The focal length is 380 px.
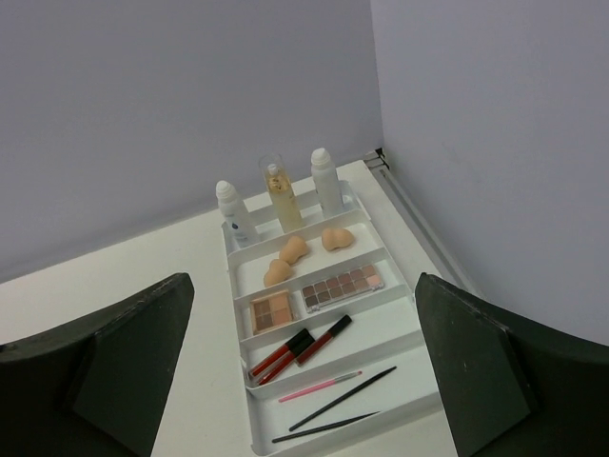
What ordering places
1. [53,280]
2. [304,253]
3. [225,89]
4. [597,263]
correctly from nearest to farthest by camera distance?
[597,263] → [304,253] → [225,89] → [53,280]

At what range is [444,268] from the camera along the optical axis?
623 millimetres

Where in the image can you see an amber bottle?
(282, 192)

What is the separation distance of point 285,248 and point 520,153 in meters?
0.387

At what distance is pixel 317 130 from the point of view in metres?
0.822

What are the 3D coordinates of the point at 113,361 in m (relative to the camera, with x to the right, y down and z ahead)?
(-0.045, 0.033, 0.090)

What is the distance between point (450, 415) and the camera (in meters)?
0.113

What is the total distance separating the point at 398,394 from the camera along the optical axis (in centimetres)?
47.7

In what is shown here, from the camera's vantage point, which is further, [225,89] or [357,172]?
[357,172]

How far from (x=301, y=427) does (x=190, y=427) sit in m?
0.157

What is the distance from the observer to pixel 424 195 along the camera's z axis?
2.364 feet

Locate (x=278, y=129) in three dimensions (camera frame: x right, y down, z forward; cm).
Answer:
(-4.9, -20.7, 79.9)

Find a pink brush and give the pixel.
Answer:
[320, 386]

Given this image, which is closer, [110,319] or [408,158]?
[110,319]

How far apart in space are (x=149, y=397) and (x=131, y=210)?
81.4 centimetres

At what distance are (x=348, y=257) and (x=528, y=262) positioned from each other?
0.277m

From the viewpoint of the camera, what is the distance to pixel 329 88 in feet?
2.505

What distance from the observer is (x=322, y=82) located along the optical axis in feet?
2.467

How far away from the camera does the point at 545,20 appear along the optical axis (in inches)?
12.74
